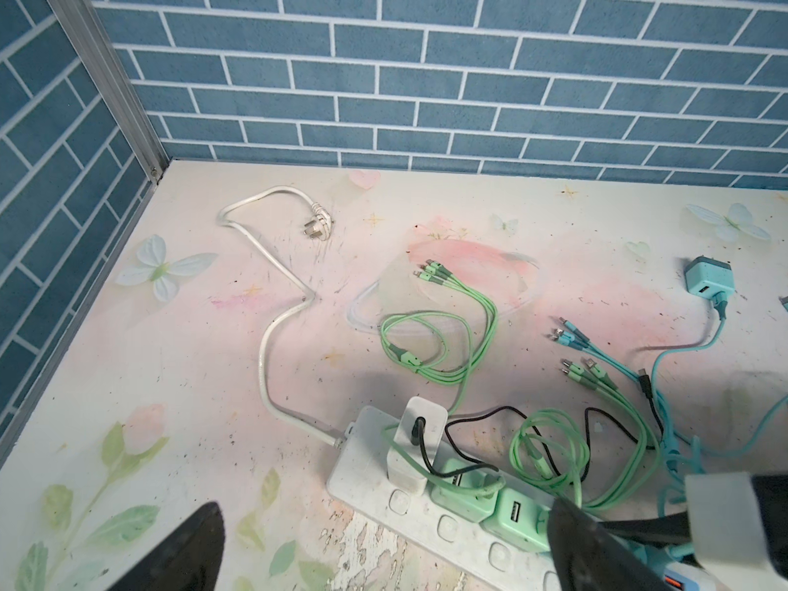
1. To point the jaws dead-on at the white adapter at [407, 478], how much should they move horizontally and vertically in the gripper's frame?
Right: 2.0 cm, down: 11.5 cm.
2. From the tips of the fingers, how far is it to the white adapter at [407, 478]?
Approximately 15.8 cm.
